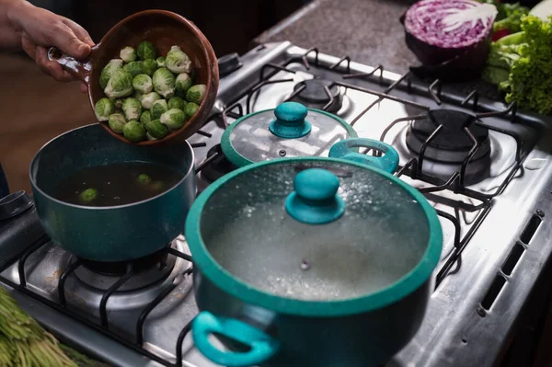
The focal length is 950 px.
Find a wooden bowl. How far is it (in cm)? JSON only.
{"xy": [162, 40], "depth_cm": 117.6}
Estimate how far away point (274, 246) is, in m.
0.912
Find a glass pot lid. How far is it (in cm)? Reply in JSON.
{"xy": [315, 235], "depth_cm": 91.5}
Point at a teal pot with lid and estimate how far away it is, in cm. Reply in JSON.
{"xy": [283, 134], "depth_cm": 119.3}
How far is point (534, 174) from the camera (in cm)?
125.9
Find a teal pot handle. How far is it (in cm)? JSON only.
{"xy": [366, 159], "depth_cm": 108.2}
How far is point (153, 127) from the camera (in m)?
1.099
